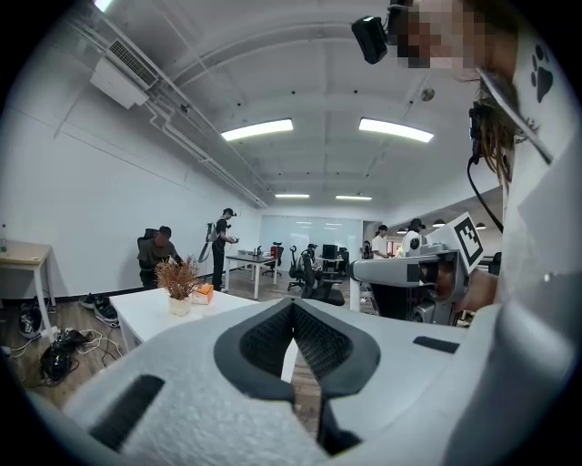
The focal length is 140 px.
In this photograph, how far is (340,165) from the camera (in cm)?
403.9

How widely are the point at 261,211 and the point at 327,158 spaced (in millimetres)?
3565

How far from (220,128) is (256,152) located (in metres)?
1.363

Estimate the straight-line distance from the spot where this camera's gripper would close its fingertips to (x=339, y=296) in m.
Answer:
2.036

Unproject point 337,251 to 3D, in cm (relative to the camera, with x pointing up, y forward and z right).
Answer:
(-70.2, 484.3, 171.5)

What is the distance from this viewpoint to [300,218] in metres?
5.687

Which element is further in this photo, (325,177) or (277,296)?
(325,177)

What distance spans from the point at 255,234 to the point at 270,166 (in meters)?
2.902

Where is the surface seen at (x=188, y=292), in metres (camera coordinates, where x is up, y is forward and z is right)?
(-0.273, 0.511, -0.463)

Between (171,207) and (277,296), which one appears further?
(277,296)

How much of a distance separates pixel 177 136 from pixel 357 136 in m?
3.760

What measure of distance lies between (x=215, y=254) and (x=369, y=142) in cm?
444.7

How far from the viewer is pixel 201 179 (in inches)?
116.28

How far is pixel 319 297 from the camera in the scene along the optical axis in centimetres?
163.8

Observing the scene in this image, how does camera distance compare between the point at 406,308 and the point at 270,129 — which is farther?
the point at 270,129

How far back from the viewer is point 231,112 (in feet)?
6.854

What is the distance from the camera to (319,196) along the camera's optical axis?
569.8cm

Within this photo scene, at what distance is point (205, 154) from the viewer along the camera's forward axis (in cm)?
232.5

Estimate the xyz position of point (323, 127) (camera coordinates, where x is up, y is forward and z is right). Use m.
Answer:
(2.368, 2.631, 0.734)

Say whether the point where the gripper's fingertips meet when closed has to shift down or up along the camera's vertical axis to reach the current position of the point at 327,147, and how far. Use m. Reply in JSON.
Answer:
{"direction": "up", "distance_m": 2.350}

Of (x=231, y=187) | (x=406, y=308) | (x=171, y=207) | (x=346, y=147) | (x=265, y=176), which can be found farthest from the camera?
(x=265, y=176)

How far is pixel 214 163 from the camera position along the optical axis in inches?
103.93

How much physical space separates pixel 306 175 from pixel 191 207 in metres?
3.929

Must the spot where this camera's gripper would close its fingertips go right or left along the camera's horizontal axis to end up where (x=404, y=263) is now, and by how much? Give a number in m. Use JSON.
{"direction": "right", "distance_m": 0.114}

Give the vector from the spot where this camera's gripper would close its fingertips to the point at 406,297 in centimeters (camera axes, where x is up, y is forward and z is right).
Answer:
(-3.6, 3.7, 15.3)

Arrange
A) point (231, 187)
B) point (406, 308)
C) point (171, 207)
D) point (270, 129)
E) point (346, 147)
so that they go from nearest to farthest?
point (406, 308) < point (270, 129) < point (171, 207) < point (346, 147) < point (231, 187)

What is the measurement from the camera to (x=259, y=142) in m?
3.285
